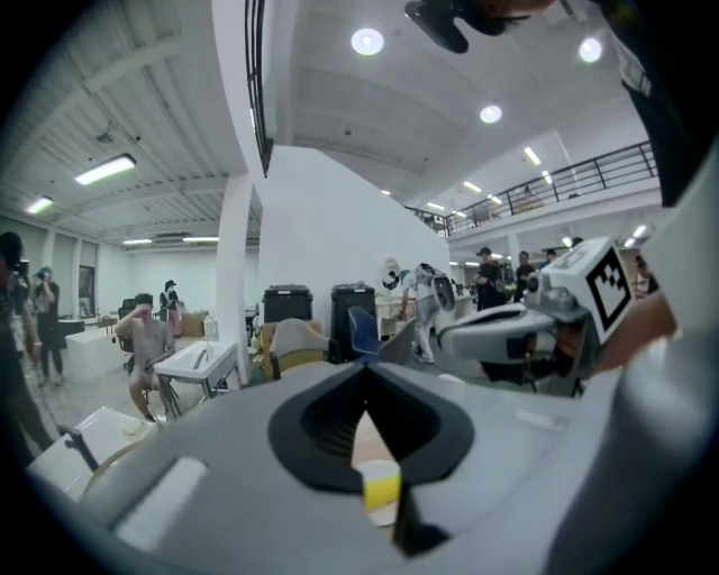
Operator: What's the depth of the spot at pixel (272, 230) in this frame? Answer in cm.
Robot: Around 250 cm.
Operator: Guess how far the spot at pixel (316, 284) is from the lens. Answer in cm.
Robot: 270 cm or so.
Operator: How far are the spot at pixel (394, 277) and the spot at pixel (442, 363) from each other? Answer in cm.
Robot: ~178 cm
